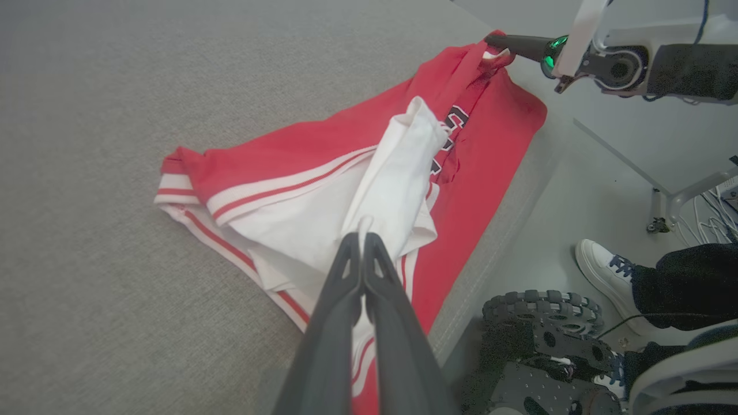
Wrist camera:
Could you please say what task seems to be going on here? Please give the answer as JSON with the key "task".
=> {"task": "handling a red and white jersey with two robot arms, likely to spread or fold it"}
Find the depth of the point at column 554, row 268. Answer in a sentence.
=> The distance between the camera and the point at column 554, row 268 comes out to 26.6in.
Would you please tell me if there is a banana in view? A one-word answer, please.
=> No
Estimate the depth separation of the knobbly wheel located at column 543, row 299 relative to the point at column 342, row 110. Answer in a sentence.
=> The depth of the knobbly wheel located at column 543, row 299 minus the depth of the point at column 342, row 110 comes out to 7.7in.
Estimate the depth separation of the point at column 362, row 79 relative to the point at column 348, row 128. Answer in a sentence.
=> The point at column 362, row 79 sits deeper in the scene than the point at column 348, row 128, by 2.5in.
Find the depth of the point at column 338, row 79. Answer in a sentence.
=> The distance between the lens and the point at column 338, row 79 is 10.6in.
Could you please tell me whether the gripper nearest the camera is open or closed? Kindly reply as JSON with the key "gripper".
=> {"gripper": "closed"}
